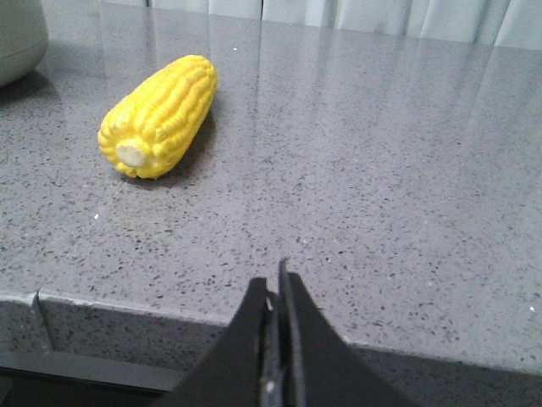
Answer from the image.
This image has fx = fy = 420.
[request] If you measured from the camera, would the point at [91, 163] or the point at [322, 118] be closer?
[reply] The point at [91, 163].
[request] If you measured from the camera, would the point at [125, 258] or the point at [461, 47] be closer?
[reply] The point at [125, 258].
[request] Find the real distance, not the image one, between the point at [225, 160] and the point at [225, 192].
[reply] Around 0.041 m.
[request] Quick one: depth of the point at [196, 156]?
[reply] Around 0.298 m.
